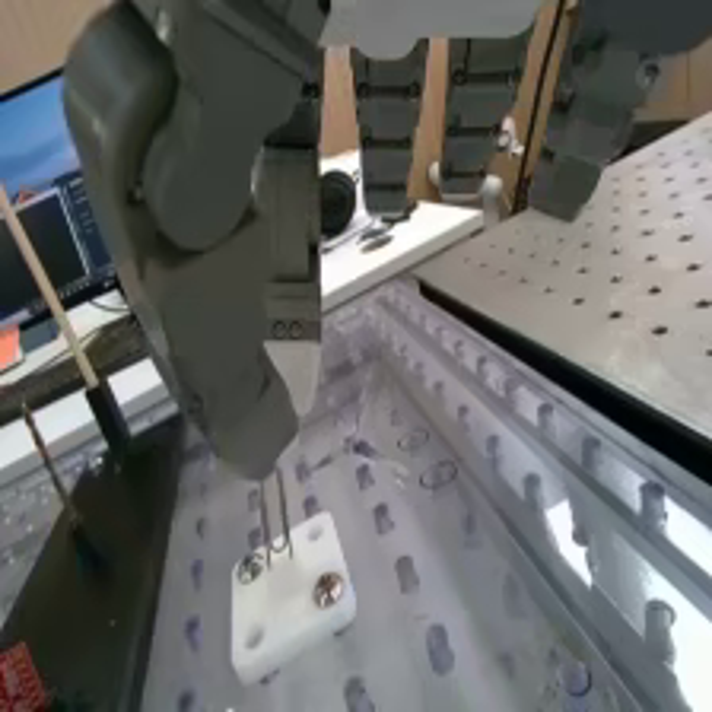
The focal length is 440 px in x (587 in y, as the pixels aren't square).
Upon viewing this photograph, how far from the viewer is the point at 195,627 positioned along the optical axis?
0.154m

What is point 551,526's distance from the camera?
0.136 m

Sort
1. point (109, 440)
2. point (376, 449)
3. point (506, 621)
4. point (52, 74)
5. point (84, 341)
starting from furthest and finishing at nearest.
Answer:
1. point (84, 341)
2. point (52, 74)
3. point (109, 440)
4. point (376, 449)
5. point (506, 621)

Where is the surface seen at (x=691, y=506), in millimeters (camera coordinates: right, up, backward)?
(96, -33, -125)

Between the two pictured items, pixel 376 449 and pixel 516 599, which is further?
pixel 376 449

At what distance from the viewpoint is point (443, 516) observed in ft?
0.507

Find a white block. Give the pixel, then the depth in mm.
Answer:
[294,618], 133 mm

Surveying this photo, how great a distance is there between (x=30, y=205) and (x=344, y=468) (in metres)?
0.967

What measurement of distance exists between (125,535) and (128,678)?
0.236ft

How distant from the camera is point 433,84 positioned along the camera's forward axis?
2527 mm

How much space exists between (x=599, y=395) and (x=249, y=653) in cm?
15.5

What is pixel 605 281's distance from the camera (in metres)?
0.242

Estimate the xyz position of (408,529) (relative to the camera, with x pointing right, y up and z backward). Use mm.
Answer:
(17, -47, -156)

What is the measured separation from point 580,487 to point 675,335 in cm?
8.5

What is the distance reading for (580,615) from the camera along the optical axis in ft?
0.370

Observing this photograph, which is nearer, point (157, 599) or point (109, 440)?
point (157, 599)

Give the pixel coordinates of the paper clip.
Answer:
[284,513]

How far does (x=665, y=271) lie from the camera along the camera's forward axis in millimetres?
227

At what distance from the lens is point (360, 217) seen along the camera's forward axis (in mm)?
976
